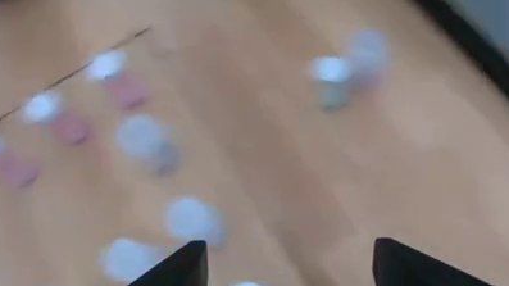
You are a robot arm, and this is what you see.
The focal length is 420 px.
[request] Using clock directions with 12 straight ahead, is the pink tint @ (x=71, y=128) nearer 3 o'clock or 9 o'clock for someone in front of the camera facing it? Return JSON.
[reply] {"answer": "3 o'clock"}
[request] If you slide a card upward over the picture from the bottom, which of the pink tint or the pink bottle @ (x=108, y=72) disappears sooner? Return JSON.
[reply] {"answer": "the pink tint"}
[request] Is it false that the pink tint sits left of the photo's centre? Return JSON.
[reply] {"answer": "no"}
